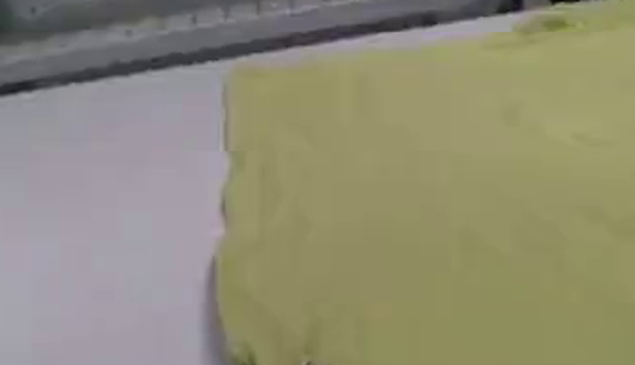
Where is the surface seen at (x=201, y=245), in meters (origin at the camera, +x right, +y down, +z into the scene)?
(-0.060, 0.033, 0.316)

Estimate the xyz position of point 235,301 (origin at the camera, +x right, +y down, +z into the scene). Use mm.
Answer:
(-36, 51, 262)

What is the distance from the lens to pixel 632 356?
226mm

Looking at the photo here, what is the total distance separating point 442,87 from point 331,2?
2.045 ft

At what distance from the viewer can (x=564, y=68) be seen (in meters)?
0.489

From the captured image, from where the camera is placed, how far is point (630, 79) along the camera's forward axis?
0.457 metres

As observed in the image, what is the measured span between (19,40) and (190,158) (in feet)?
2.972

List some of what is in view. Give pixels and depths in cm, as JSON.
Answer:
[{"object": "T-shirt", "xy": [543, 202], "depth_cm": 32.3}]

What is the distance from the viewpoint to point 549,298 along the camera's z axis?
25.7 centimetres

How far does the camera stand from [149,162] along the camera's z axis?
1.366 feet

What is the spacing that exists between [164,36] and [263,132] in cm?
66.8

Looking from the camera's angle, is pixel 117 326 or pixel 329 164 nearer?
pixel 117 326

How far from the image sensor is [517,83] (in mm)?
472

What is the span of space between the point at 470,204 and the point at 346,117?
0.143 m

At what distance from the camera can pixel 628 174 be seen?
34.0 cm

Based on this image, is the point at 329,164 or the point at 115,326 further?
the point at 329,164

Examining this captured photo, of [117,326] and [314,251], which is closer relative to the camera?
[117,326]

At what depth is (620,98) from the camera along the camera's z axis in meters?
0.429
